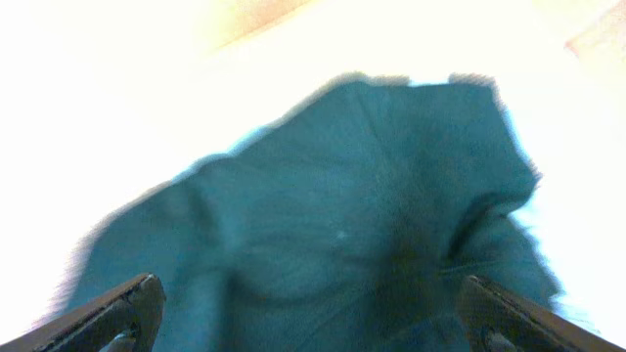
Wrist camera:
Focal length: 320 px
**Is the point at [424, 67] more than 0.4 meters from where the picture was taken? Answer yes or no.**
No.

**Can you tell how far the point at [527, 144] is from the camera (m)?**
The depth is 0.290 meters.

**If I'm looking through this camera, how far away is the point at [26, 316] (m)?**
0.310 meters.

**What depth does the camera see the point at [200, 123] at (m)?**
Depth: 0.334 meters.

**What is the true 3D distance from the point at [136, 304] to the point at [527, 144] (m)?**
Looks like 0.328 meters.

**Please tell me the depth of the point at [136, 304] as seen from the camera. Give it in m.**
Somewhere near 0.082 meters.

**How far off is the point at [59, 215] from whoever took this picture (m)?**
The point at [59, 215] sits about 0.330 meters away.

